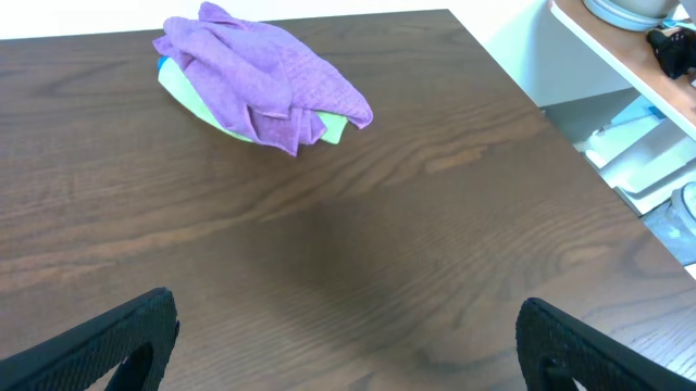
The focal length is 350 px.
I'm trying to aim at the purple textured cloth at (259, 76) — tell me the sideways and up/down shift. Use mm.
92 mm left; 30 mm up
Along the gripper's forward direction, how far do the fingertips have left to the purple textured cloth in mm?
~314 mm
